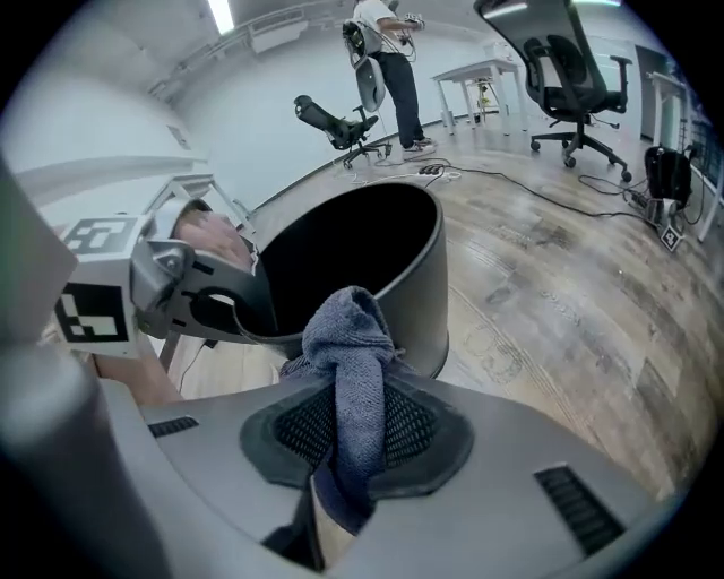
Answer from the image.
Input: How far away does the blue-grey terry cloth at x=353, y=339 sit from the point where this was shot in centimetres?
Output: 9.1 cm.
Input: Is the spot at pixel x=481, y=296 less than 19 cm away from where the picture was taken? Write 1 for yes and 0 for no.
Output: 0
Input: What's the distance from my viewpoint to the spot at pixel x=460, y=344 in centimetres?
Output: 26.5 cm.
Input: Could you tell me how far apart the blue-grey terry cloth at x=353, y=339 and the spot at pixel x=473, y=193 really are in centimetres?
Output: 74.9 cm.
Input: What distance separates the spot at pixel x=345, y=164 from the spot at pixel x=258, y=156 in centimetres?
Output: 188.5 cm.
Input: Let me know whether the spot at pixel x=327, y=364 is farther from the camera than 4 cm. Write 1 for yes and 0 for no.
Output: 1
